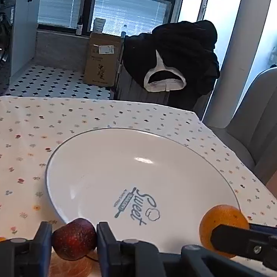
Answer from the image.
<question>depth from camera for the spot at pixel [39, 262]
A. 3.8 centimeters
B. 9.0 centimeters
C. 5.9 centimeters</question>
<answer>B.</answer>
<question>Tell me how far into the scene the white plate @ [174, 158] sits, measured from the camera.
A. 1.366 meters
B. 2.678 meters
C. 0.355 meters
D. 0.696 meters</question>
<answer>C.</answer>
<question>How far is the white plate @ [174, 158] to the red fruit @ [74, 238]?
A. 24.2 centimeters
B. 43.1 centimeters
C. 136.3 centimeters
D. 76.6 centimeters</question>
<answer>A.</answer>
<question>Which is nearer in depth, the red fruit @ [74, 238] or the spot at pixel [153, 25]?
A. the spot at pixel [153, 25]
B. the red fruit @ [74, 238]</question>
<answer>B.</answer>
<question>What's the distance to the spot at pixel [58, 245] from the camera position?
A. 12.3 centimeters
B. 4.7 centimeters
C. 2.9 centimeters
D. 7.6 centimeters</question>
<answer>A.</answer>
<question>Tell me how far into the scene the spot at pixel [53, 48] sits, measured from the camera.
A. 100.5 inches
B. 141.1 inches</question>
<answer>A.</answer>
